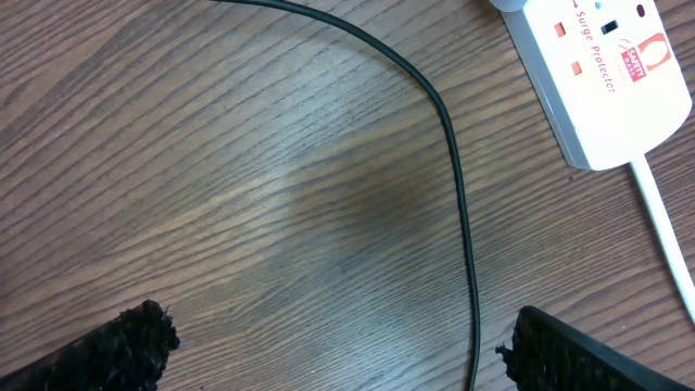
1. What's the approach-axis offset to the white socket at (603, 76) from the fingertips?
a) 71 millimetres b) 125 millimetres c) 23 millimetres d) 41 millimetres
b
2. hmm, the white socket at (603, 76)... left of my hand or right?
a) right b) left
a
